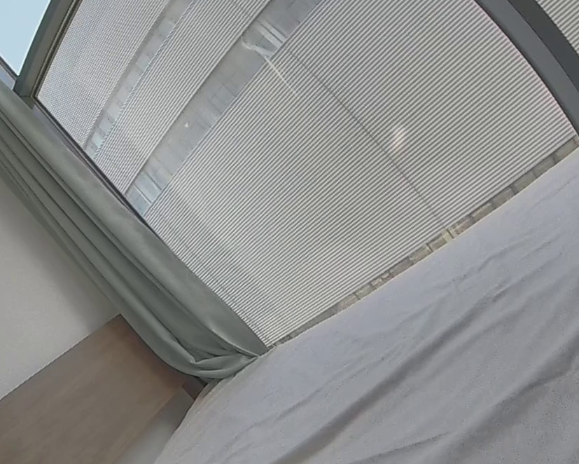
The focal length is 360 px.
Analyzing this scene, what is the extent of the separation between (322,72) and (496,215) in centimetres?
65.2

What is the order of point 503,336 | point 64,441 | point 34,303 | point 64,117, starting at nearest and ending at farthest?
point 503,336 → point 64,441 → point 34,303 → point 64,117

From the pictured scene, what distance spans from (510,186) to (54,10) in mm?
1801

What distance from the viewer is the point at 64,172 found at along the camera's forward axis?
4.080 ft

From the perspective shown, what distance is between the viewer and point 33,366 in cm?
97.3

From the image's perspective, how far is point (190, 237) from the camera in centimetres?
140.5

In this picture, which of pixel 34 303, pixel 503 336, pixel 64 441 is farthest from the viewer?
pixel 34 303

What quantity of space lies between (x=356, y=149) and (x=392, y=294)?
47.4cm

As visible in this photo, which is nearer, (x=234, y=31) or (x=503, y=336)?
(x=503, y=336)

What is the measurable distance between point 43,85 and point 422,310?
178.8cm

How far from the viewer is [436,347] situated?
57.8 centimetres

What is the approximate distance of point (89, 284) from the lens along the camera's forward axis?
137.6cm

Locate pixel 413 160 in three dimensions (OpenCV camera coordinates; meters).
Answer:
(0.380, -0.221, 1.128)

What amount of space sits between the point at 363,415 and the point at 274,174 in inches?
35.04

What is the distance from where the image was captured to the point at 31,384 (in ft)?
2.887

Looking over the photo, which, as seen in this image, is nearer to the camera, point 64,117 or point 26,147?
point 26,147

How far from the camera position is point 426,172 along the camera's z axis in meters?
1.125

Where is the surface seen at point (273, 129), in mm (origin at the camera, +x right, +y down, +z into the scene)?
(-47, -343, 1226)

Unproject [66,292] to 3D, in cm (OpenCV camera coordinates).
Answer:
(-89.6, 22.0, 127.0)

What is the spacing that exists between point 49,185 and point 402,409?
4.725 ft

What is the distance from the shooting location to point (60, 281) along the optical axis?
127.9 centimetres

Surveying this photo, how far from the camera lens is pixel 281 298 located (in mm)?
1356

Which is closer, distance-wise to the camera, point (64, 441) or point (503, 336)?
point (503, 336)
